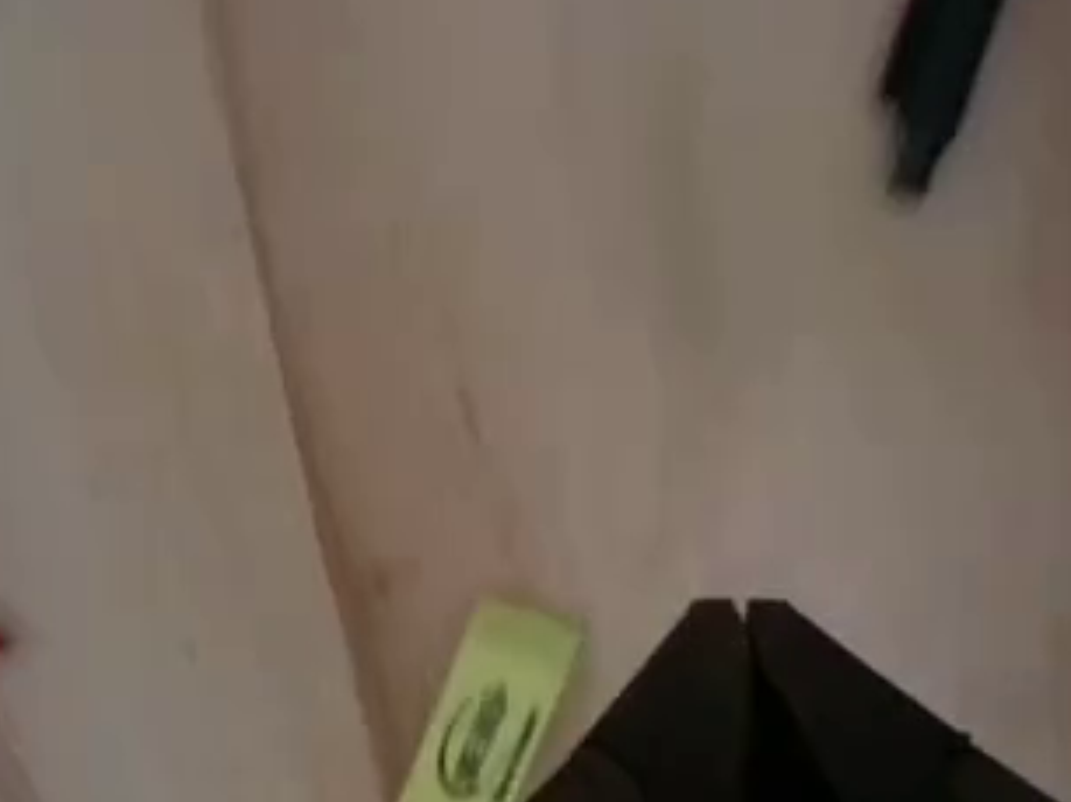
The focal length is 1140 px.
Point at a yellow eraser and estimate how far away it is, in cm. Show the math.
Pixel: (519, 646)
Edge pixels: (439, 706), (537, 745)
Size in pixels = sqrt((537 - 439)**2 + (745 - 706)**2) = 105 px
Real size ~ 2.0 cm
Depth = focal length * real size / size in pixels = 1140 * 2.0 / 105 = 21.7 cm
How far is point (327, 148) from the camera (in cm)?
18.7
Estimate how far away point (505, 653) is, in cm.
21.5
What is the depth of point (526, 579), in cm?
21.0
